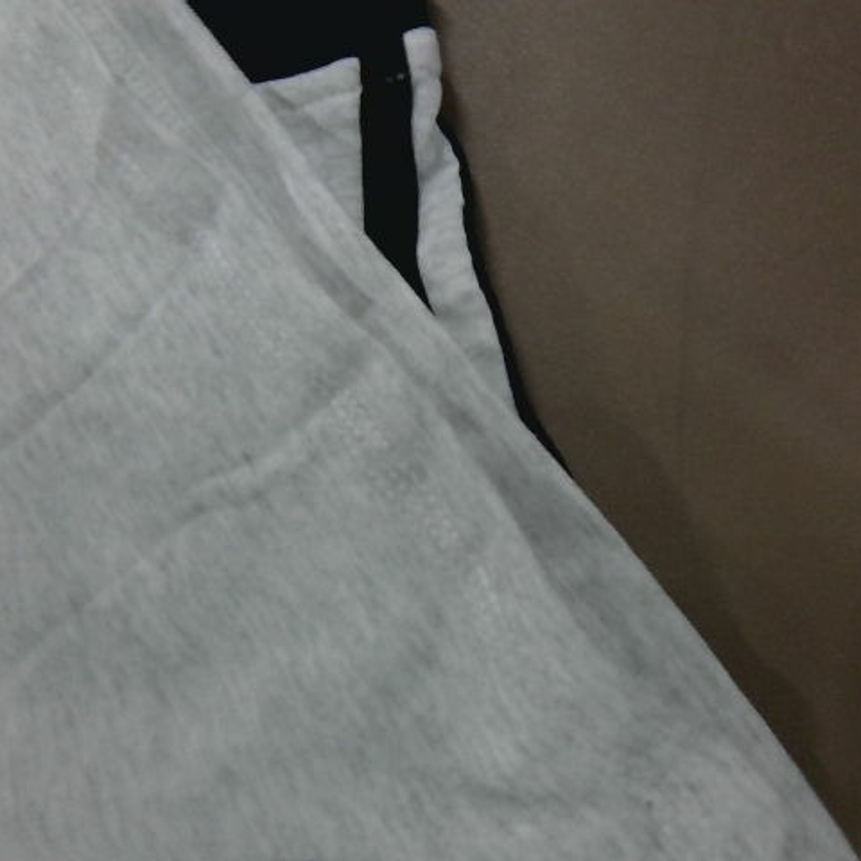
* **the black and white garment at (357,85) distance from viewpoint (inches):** 6.7
